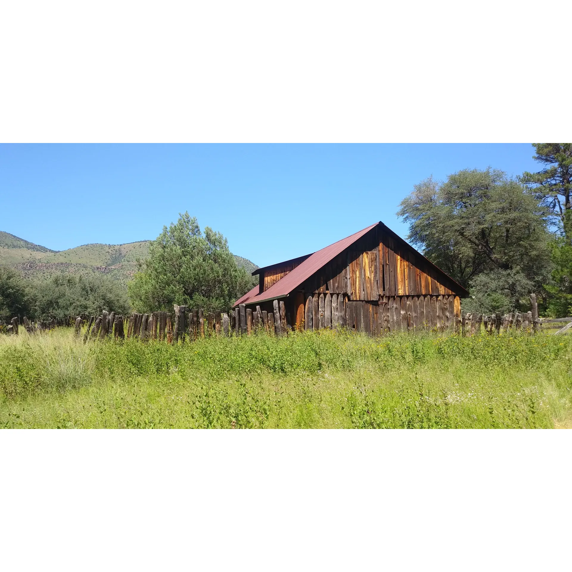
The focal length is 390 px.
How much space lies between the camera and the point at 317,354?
9398mm

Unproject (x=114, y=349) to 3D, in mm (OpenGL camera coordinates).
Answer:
(-4405, -1629, -10039)

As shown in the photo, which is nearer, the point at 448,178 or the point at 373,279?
the point at 373,279

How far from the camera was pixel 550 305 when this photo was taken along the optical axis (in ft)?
60.6

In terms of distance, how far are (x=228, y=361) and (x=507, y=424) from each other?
5650 mm

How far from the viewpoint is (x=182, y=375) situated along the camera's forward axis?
28.0 ft

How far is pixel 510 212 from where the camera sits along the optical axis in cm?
2539

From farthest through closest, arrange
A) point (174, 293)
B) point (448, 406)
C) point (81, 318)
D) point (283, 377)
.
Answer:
point (174, 293)
point (81, 318)
point (283, 377)
point (448, 406)

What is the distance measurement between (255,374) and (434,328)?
9.78 m

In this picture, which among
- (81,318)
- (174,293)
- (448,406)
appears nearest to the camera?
(448,406)

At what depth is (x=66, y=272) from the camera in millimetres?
38719

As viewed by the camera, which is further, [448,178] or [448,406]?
[448,178]

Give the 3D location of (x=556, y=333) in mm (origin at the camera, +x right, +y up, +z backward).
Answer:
(8287, -1449, -11969)

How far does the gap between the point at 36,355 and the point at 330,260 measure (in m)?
10.2

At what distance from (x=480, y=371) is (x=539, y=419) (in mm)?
2883

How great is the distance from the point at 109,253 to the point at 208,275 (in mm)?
29337

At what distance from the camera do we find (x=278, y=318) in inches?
490

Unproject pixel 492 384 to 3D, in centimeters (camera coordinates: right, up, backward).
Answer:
(366, -174, -689)

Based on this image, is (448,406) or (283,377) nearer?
(448,406)

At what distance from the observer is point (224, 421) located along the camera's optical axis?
523 centimetres

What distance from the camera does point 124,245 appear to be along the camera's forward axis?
168 ft

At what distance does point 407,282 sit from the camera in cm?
1625

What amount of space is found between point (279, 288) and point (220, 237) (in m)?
10.8
